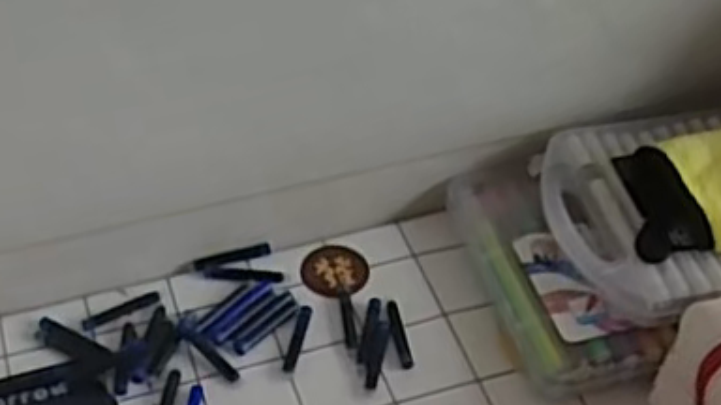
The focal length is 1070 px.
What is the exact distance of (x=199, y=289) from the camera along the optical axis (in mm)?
627

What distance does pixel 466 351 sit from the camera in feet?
1.98

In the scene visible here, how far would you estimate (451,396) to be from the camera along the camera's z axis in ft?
1.91

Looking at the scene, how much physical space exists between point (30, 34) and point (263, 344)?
0.21 m

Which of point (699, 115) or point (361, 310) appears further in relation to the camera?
point (699, 115)

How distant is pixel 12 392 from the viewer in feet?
1.90

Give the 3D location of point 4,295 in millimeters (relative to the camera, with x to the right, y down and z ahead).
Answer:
(-205, 54, 614)

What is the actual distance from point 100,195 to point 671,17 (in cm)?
35.5

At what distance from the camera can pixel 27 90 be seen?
559 millimetres

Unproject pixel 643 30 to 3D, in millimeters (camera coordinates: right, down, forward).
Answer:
(171, -103, 649)

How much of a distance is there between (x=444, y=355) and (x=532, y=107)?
16.6cm

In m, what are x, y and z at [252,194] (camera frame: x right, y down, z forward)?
(-0.065, -0.005, 0.638)

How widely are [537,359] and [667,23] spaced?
0.23m

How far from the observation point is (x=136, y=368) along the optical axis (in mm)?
586

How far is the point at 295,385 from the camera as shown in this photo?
0.58 m

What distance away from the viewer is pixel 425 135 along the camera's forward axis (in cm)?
64.7

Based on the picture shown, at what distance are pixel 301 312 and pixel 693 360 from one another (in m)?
0.22

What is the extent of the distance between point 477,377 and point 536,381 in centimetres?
3.3

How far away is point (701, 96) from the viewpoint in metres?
0.69

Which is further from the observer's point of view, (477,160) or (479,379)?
(477,160)
